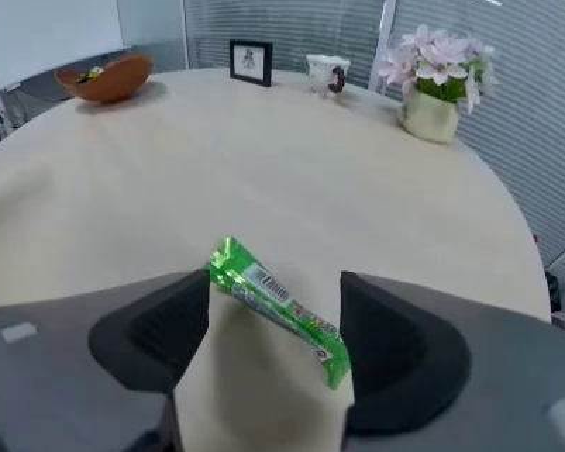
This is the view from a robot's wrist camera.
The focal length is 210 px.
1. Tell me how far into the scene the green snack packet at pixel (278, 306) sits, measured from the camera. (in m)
0.128 metres
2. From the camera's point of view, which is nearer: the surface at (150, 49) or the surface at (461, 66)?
the surface at (461, 66)
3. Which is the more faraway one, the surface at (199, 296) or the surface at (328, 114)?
the surface at (328, 114)
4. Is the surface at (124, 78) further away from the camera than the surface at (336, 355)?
yes
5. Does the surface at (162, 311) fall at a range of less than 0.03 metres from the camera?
no
